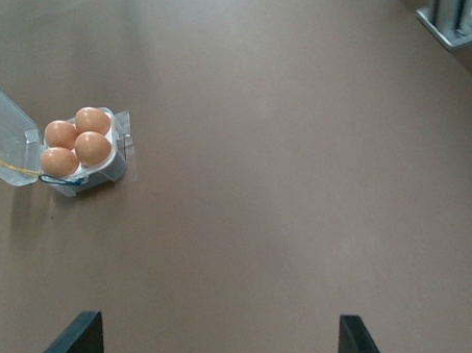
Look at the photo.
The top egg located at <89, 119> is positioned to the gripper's left.
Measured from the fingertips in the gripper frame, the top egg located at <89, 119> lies 18.7 cm left, 9.0 cm up and 35.1 cm forward.
